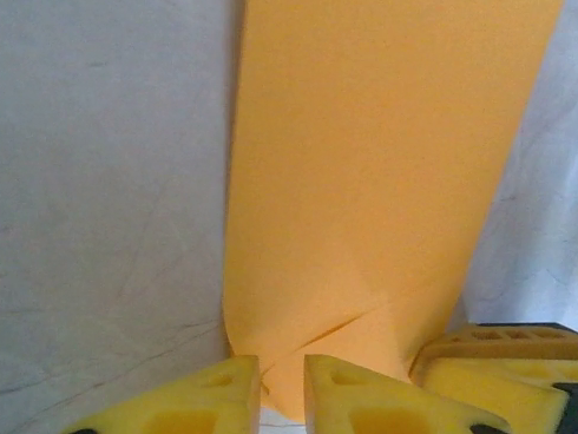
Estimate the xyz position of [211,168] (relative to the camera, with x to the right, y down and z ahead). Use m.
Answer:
(-0.013, -0.008, 0.076)

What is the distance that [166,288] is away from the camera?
8.0 centimetres

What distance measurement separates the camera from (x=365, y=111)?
0.308 ft

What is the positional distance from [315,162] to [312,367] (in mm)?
38

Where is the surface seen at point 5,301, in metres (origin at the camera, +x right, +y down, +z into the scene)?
(-0.039, 0.012, 0.063)

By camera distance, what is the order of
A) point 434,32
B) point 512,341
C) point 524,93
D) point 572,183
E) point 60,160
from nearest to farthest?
point 60,160
point 434,32
point 524,93
point 512,341
point 572,183

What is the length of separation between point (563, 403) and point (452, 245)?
0.166 ft

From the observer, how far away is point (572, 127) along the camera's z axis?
0.182 metres

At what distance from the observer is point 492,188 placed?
0.492 ft

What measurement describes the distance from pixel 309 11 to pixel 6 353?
71 mm

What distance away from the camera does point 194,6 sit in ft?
0.208

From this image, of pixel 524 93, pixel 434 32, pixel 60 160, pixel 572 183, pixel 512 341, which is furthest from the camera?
pixel 572 183

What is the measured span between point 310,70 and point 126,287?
4.8 cm

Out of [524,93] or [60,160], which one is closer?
[60,160]

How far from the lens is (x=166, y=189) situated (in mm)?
73

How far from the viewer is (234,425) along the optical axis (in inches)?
2.55

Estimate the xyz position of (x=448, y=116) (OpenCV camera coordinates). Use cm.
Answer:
(4.0, -2.5, 11.5)

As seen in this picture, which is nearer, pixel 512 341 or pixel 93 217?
pixel 93 217

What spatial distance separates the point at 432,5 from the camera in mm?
96

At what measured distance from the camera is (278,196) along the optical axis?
0.087m

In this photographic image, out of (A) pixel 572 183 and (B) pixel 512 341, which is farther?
(A) pixel 572 183

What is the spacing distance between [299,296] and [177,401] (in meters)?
0.039

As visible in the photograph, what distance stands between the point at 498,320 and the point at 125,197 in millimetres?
198
